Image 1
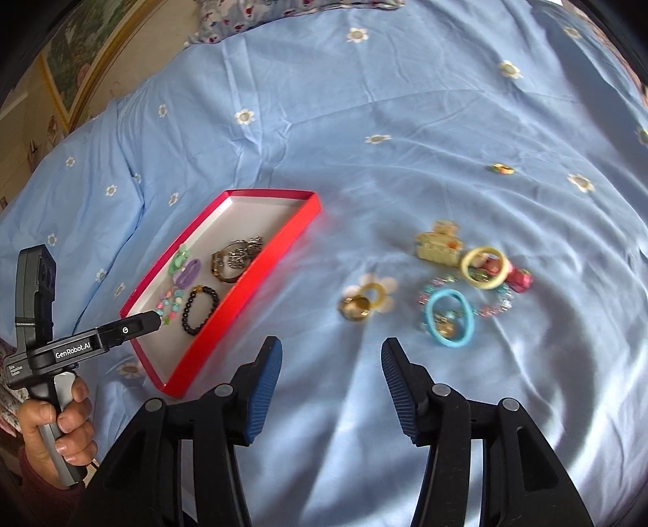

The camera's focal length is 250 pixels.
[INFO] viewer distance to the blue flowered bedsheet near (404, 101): 0.367 m.
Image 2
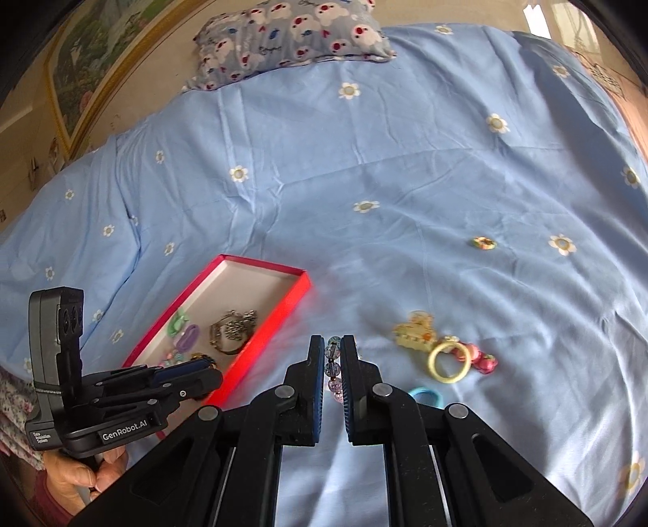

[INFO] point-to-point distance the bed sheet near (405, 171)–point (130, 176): 0.893 m.
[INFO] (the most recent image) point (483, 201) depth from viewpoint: 0.339 m.
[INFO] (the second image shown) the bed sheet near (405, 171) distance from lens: 0.426 m.
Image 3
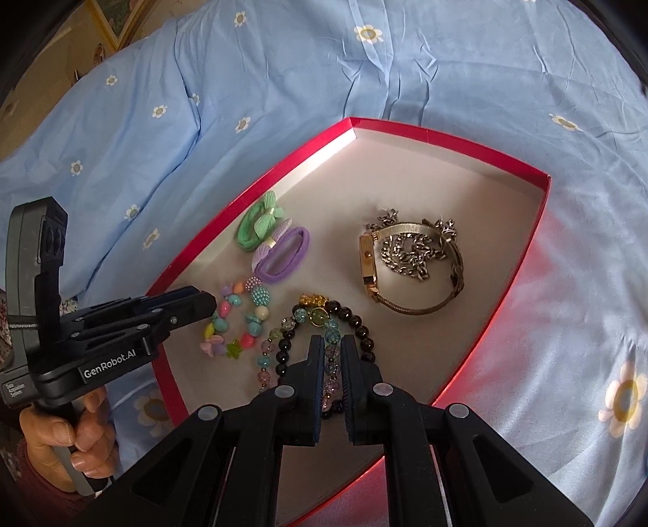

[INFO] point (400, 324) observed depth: 0.128 m.
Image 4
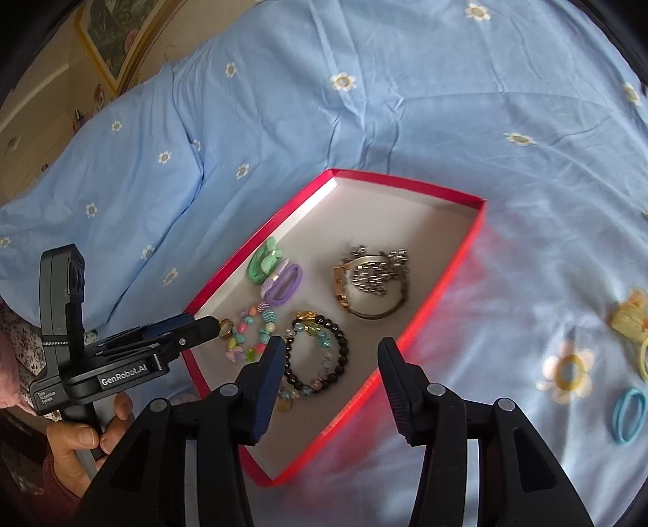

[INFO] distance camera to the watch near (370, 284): 0.208 m.
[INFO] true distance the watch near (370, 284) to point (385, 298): 0.019 m.
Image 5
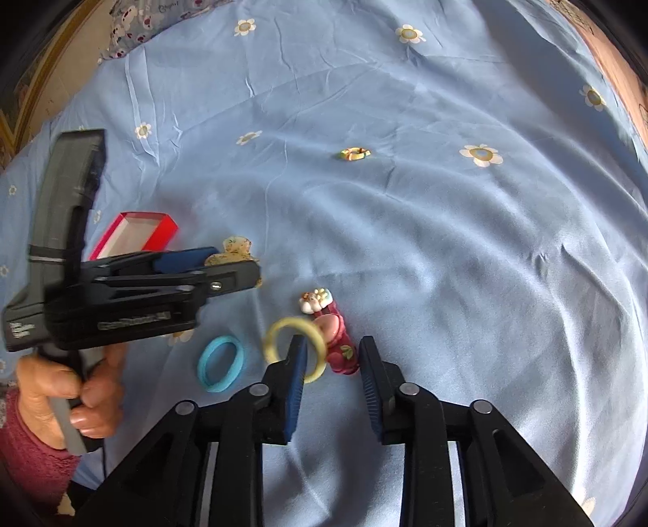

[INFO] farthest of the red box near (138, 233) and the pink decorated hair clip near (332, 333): The red box.
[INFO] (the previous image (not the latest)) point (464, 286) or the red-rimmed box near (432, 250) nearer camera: Point (464, 286).
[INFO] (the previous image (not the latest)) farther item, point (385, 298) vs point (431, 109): Point (431, 109).
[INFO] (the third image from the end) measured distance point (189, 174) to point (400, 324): 0.516 m.
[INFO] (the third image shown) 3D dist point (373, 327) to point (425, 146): 0.168 m.
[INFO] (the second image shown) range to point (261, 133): 0.508 m.
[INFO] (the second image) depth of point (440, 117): 0.388 m.
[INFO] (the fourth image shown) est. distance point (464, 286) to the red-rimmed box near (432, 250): 0.046 m.
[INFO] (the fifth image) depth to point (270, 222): 0.209 m.
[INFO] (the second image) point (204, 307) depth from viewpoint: 0.376 m.
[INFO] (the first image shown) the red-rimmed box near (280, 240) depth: 0.264 m.
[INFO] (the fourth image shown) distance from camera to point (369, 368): 0.165 m.
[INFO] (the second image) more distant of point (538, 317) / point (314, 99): Point (314, 99).
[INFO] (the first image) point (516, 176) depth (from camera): 0.208 m.
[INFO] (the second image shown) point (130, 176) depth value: 0.624 m.
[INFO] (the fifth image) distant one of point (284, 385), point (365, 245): Point (365, 245).
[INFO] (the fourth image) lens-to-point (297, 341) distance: 0.204 m.
